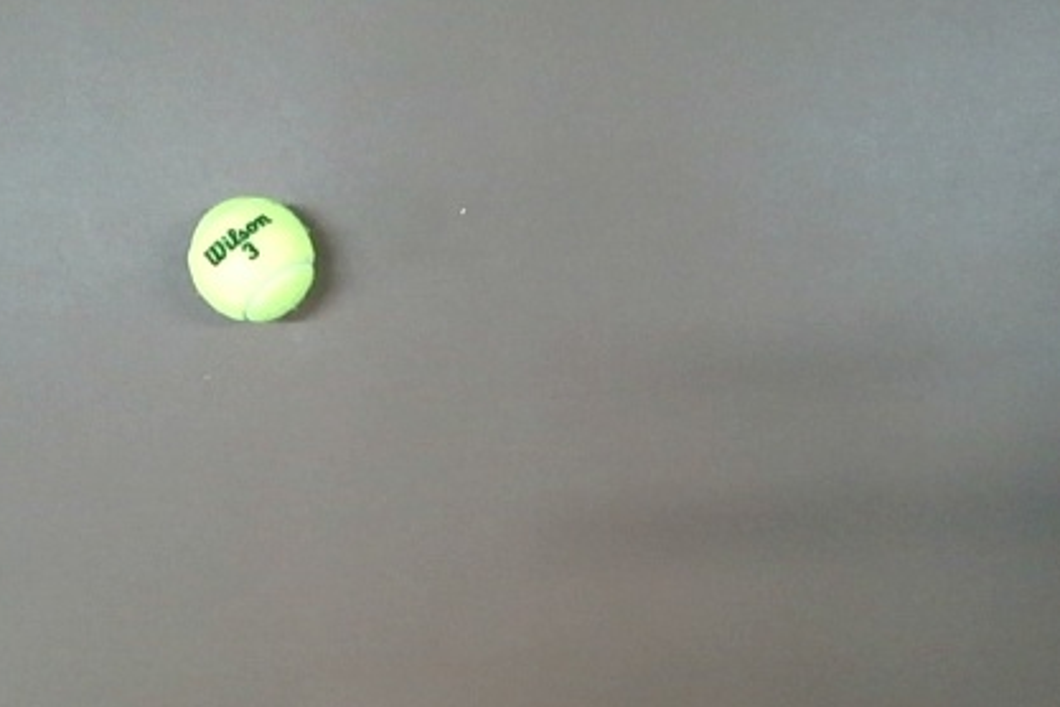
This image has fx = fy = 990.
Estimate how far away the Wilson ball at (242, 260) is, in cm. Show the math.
Physical span ≈ 6.6 cm
Edges: (189, 260), (313, 260)
Span in pixels = 313 - 189 = 124 px
Depth = focal length · physical span / span in pixels = 990 · 6.6 / 124 = 52.7 cm
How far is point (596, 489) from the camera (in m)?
0.614
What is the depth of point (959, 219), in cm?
57.6
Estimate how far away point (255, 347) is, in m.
0.595
